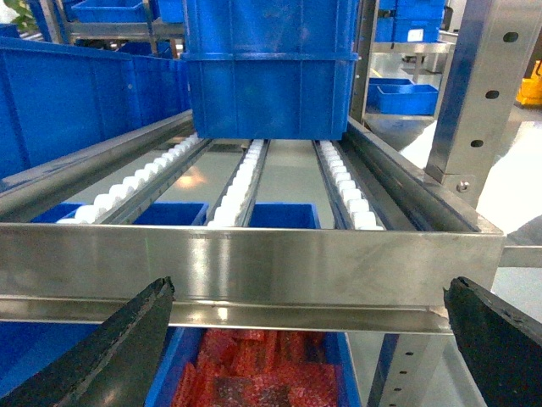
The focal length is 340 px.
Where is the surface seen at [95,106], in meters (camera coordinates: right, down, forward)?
(-0.316, -0.183, 0.590)

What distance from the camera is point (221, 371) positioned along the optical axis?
0.685 metres

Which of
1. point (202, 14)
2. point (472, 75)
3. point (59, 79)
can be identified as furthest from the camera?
point (202, 14)

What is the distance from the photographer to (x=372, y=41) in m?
0.872

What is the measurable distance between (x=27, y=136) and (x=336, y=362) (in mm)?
633

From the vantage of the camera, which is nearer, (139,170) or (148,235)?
(148,235)

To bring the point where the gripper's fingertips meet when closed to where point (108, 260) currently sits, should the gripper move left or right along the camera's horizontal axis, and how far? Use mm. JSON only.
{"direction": "left", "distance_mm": 143}

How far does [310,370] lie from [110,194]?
522mm

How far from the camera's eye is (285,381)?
652 mm

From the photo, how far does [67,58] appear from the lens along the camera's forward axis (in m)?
0.513

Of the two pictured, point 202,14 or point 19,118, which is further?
point 202,14

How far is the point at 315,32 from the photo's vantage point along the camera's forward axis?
619mm

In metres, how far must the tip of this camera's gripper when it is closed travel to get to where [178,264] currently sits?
0.190

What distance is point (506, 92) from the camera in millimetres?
309

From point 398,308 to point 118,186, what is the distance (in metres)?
0.338

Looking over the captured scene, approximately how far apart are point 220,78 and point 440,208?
509 mm

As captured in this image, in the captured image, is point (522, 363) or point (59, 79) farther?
point (59, 79)

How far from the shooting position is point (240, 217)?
1.188 ft

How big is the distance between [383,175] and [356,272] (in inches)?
10.80

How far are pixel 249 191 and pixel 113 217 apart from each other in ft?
0.529

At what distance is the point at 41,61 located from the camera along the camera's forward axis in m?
0.462

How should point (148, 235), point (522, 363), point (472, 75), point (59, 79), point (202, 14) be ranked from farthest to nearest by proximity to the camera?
point (202, 14)
point (59, 79)
point (472, 75)
point (148, 235)
point (522, 363)

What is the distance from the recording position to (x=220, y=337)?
793 millimetres

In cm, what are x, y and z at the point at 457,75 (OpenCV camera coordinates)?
(17.1, -12.8, 31.9)

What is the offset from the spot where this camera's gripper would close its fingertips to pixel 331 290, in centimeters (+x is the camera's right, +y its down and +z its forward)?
(3.5, 4.1, 17.3)

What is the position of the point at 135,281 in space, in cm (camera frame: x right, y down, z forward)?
(-11.5, 5.8, 27.7)

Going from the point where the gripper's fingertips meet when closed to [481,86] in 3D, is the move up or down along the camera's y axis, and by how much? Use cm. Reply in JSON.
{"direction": "up", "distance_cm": 13.7}
